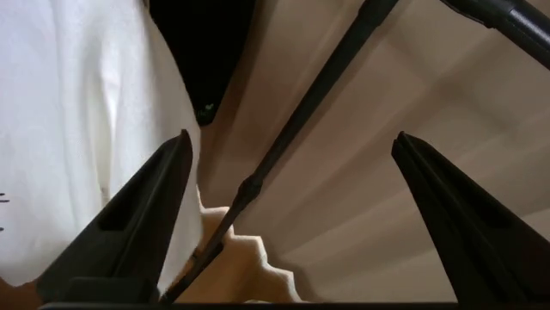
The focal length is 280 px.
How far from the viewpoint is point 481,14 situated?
0.588ft

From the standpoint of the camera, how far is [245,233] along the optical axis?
119.7cm

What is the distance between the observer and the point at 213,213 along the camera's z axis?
3.942 feet

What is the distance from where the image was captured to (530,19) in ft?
0.56

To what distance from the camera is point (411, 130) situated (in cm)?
52.6
